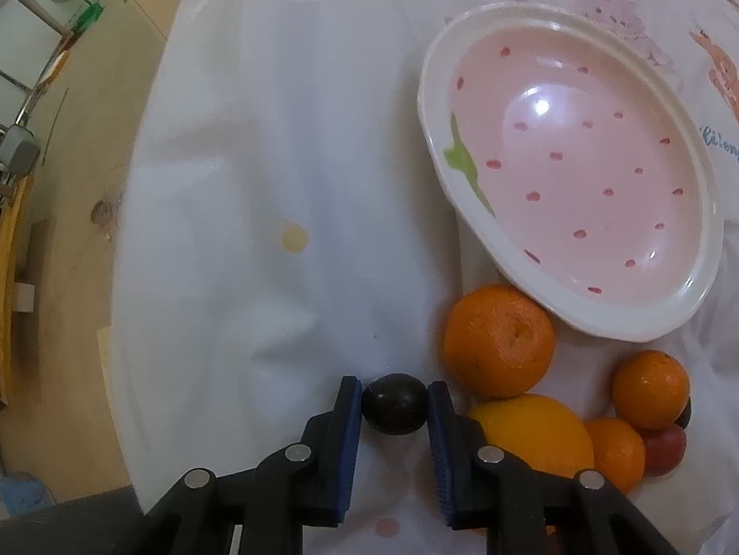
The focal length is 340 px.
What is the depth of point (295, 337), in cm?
11.8
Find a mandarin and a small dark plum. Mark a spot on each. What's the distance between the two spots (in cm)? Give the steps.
Mandarin: pixel (498, 340), depth ≈ 11.3 cm
Small dark plum: pixel (395, 404), depth ≈ 11.3 cm
Difference in the image plane ≈ 4.2 cm
Depth difference = 11.3 - 11.3 = 0.0 cm
Total distance = √(difference in the image plane² + depth difference²) = √(4.2² + 0.0²) = 4.2 cm
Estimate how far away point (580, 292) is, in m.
0.132
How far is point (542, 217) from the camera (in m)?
0.146
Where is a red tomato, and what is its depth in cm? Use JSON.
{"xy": [664, 449], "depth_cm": 11.5}
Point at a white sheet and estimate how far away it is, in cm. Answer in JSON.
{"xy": [260, 184], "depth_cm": 11.7}
